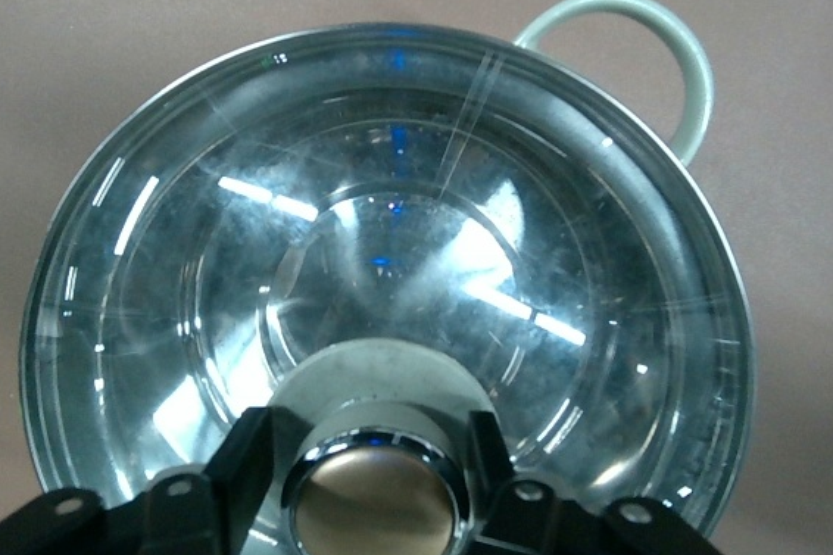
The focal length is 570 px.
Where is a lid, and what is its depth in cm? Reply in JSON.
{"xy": [427, 187], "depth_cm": 21.0}
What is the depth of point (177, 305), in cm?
21.0
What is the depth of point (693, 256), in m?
0.183
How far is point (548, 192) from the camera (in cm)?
19.9
